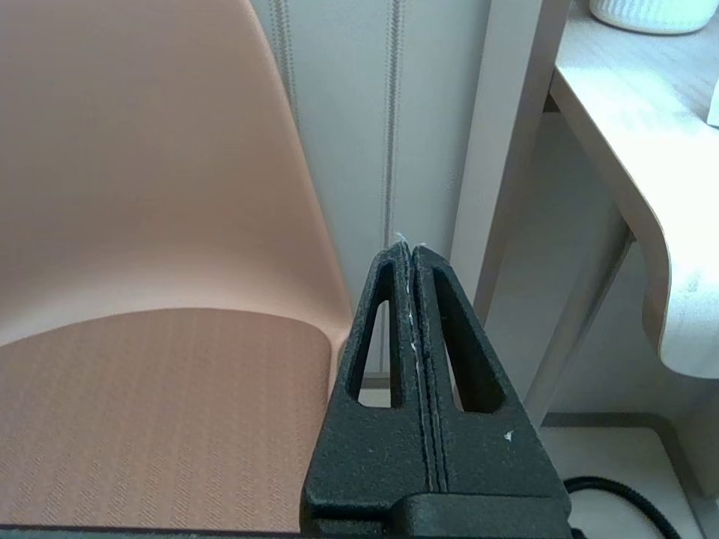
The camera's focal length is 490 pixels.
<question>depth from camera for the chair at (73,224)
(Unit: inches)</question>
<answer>approximately 22.5 inches</answer>
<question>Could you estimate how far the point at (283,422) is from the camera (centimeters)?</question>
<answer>approximately 49.3 centimeters</answer>
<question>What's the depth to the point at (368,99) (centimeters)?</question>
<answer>approximately 59.1 centimeters</answer>
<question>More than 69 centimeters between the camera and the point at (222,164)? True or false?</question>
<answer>false</answer>
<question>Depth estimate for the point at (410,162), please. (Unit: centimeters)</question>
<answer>approximately 65.9 centimeters</answer>
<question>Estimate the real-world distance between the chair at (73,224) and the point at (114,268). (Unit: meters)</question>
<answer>approximately 0.071 meters</answer>
